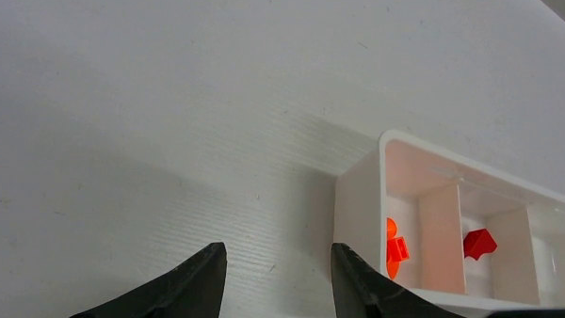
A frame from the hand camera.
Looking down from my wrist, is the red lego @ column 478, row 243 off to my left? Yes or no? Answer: no
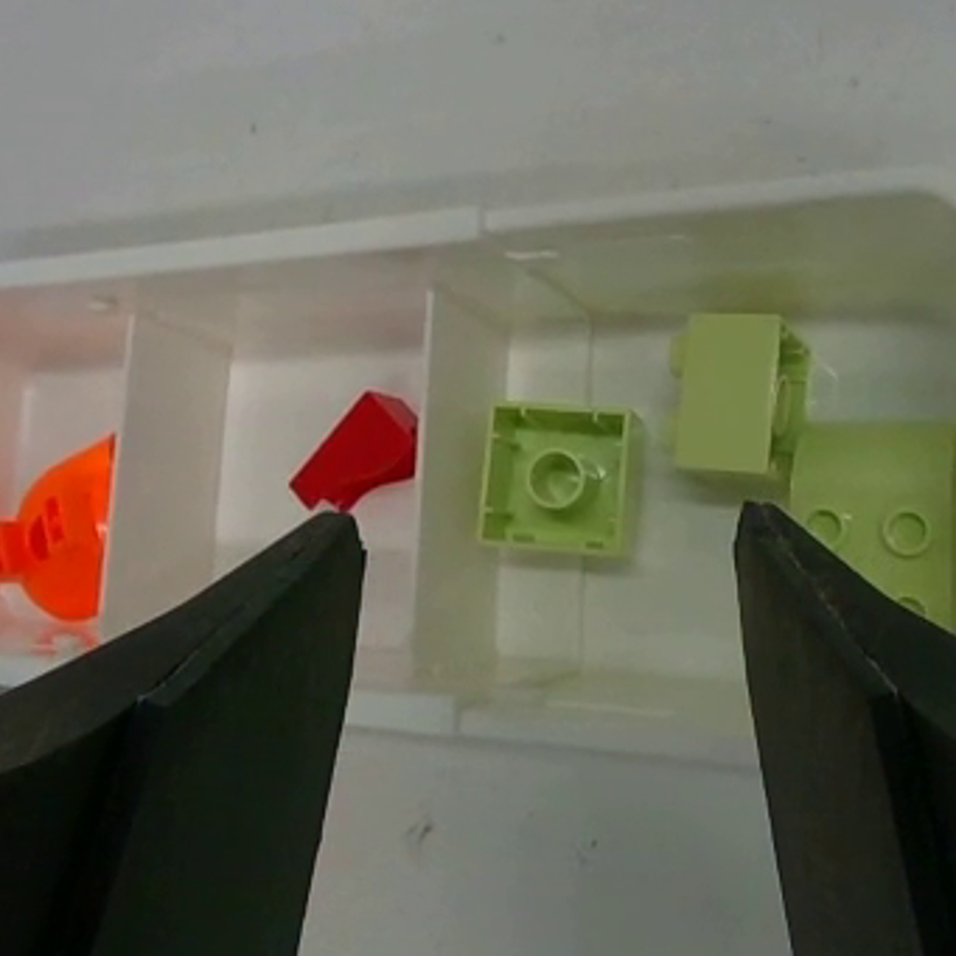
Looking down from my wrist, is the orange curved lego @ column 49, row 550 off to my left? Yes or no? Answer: yes
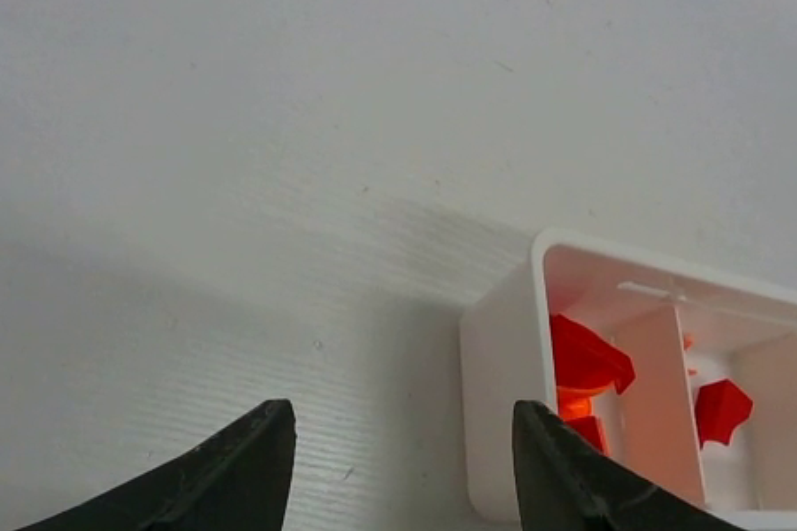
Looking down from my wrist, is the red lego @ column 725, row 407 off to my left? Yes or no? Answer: no
